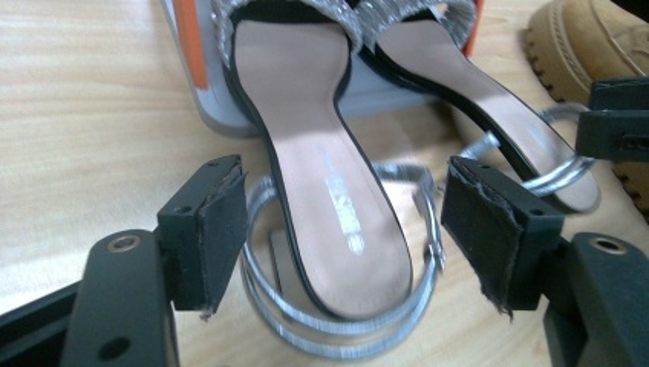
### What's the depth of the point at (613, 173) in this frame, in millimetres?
317

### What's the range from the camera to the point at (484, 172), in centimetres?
9.3

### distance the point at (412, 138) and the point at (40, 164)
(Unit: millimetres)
225

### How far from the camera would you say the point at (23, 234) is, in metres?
0.147

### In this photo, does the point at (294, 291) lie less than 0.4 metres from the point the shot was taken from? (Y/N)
Y

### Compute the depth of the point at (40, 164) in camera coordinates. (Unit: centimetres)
16.0

